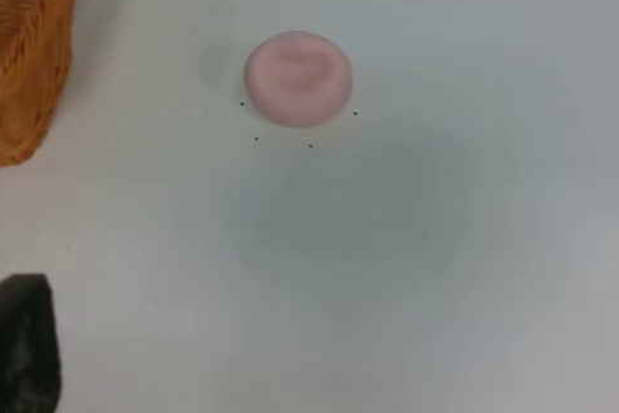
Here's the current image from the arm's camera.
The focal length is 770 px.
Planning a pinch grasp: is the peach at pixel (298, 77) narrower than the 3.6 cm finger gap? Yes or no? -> No
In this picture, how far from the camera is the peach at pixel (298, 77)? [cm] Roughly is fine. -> 49 cm
